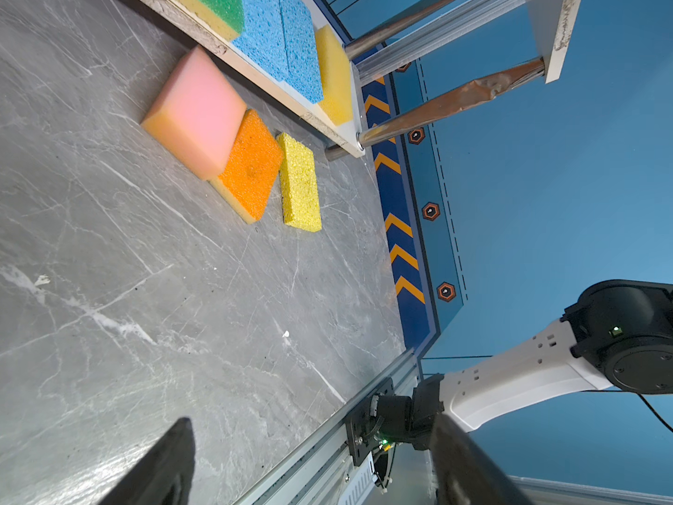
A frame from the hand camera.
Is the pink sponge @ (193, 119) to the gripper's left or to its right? left
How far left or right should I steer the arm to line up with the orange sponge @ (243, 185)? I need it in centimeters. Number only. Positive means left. 7.2
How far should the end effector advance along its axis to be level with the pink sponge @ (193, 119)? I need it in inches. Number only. 9.5
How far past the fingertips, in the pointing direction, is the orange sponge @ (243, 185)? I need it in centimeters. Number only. 27.4
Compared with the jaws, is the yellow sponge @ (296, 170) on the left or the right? left
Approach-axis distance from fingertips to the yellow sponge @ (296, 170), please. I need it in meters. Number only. 0.388
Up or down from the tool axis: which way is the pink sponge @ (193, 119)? up
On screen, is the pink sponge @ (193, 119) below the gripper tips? no
